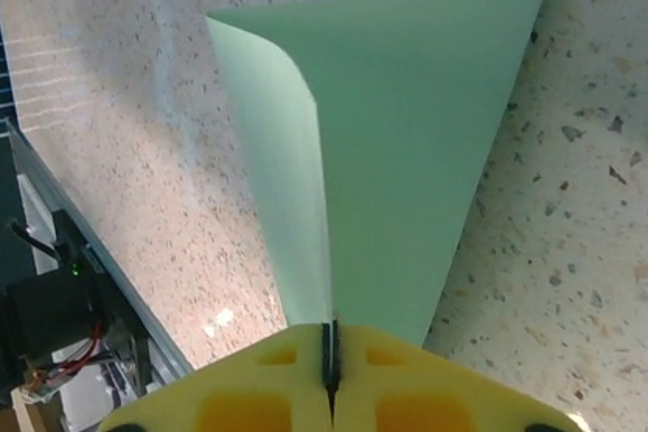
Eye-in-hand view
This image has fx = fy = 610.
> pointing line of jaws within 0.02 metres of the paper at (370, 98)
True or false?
false
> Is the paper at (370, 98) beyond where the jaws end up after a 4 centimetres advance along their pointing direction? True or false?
false
